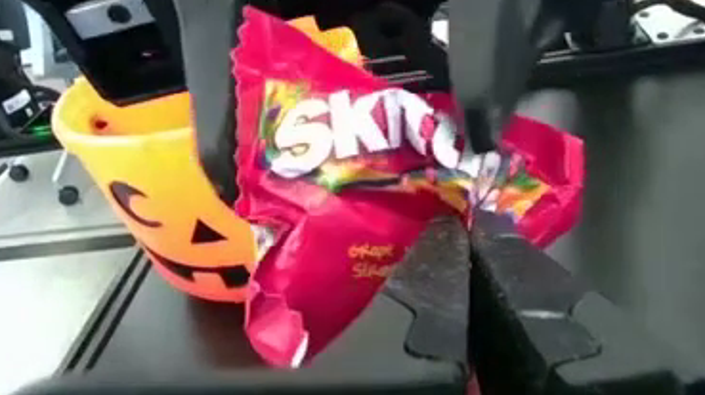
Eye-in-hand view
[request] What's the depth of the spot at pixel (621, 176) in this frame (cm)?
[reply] 40.4 centimetres
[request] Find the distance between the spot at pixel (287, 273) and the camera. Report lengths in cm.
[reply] 11.7 centimetres
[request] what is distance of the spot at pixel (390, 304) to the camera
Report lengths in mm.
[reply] 73 millimetres
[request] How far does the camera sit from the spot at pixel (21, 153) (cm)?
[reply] 64.6 centimetres
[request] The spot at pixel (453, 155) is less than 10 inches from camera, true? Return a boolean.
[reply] true
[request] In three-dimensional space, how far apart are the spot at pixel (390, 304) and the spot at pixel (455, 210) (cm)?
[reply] 4.3 centimetres
